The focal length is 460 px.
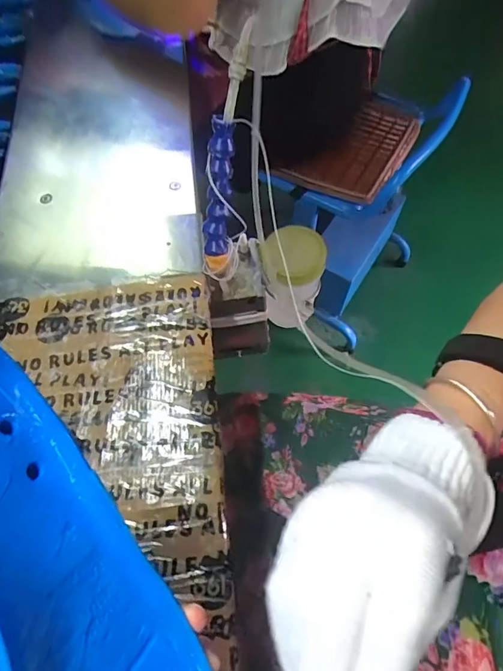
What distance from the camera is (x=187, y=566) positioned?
354 mm

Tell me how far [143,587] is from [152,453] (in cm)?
17.3

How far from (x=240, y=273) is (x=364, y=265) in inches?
22.89

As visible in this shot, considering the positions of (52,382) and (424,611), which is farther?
(52,382)

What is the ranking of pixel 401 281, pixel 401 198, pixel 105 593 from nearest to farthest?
pixel 105 593 < pixel 401 198 < pixel 401 281

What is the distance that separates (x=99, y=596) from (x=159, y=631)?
1.56 inches

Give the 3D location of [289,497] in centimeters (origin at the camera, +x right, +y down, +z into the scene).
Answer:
(4.2, 17.7, 50.0)

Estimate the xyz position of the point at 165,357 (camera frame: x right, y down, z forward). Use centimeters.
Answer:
(-8.3, 2.1, 44.4)

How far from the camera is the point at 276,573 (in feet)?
0.68

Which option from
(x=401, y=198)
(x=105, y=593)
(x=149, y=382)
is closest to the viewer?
(x=105, y=593)

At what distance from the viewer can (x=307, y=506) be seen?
0.23 metres

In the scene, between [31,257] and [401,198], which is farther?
[401,198]

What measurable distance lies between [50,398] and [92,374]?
4.2 centimetres

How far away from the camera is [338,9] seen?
688 mm

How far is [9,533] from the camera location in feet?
0.64

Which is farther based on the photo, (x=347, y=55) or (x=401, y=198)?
(x=401, y=198)

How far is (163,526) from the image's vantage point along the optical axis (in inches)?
14.48

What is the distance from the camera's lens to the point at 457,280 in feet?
5.49

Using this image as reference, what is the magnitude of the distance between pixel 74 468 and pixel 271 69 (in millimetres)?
715

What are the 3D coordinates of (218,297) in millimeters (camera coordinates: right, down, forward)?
(-39, -45, 544)

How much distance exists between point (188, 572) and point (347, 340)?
95.8 cm

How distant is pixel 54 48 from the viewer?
692 mm

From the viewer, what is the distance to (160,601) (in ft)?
0.77
